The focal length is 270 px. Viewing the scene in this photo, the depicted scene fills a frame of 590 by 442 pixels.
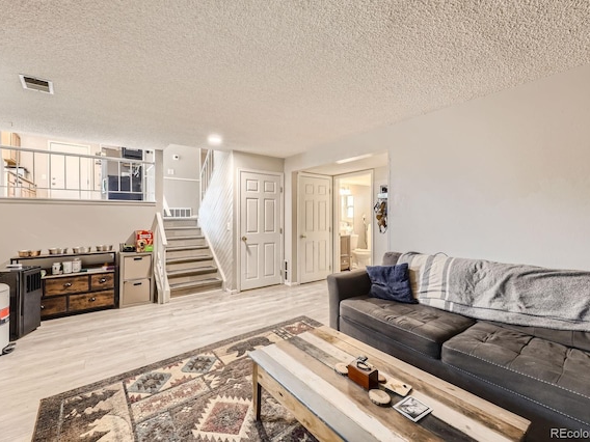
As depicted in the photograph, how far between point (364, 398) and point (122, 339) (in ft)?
8.52

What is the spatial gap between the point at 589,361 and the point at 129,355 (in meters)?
3.28

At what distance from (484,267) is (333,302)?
4.43 feet

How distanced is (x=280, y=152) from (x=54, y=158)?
17.8 ft

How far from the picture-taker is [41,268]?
3076 mm

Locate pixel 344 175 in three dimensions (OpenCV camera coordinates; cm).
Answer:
(97, -90, 538)

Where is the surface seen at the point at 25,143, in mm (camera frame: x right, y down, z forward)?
(-6087, -1745, 5823)

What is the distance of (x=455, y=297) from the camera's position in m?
2.35

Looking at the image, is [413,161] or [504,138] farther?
[413,161]

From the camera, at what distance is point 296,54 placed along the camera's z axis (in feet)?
6.08

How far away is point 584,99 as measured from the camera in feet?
6.84

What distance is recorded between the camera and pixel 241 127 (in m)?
3.32

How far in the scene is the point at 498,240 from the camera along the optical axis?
251 cm

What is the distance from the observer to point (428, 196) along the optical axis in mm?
2981

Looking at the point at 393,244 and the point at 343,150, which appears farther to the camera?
the point at 343,150

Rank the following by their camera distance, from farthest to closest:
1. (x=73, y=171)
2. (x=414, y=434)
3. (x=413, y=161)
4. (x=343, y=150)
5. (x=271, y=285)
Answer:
(x=73, y=171) > (x=271, y=285) > (x=343, y=150) > (x=413, y=161) > (x=414, y=434)

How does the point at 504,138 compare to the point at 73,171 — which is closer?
the point at 504,138

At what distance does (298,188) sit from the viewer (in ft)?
16.5

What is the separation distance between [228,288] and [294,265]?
1.27 m

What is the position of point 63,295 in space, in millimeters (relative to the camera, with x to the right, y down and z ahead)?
(-2909, 934, 3262)

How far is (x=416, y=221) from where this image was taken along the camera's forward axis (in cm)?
309

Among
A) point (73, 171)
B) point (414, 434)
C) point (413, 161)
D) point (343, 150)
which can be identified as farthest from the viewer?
point (73, 171)

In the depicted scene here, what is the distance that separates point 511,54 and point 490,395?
7.31 feet
